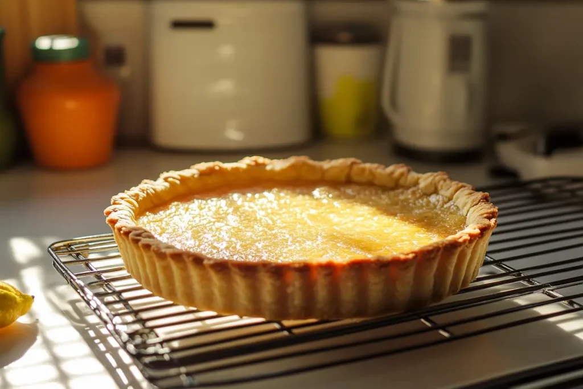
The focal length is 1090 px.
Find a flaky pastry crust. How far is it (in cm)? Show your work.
Pixel: (303, 275)
Edge pixels: (116, 241), (484, 252)
Size in the image = sqrt((484 - 116)**2 + (252 - 241)**2) = 368 px
True size ~ 23.6 cm
Distance = focal length * true size / size in the image = 1090 * 23.6 / 368 = 69.9 cm
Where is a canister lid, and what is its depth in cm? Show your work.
Pixel: (347, 35)
Edge pixels: (312, 35), (380, 34)
Size in the image = sqrt((380 - 312)**2 + (35 - 34)**2) = 68 px
True size ~ 7.3 cm
Distance = focal length * true size / size in the image = 1090 * 7.3 / 68 = 117.0 cm
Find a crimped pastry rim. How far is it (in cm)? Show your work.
Pixel: (468, 194)
Edge pixels: (104, 212), (495, 209)
Size in the image = sqrt((495 - 104)**2 + (212 - 209)**2) = 391 px
True size ~ 28.1 cm
Distance = focal length * true size / size in the image = 1090 * 28.1 / 391 = 78.3 cm
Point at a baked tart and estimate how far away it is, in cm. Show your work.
Pixel: (303, 238)
Edge pixels: (114, 233), (487, 238)
Size in the image = sqrt((487 - 114)**2 + (238 - 233)**2) = 373 px
True size ~ 25.9 cm
Distance = focal length * true size / size in the image = 1090 * 25.9 / 373 = 75.7 cm
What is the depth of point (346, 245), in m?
0.747
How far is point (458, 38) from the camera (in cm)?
106.4
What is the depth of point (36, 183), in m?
1.036
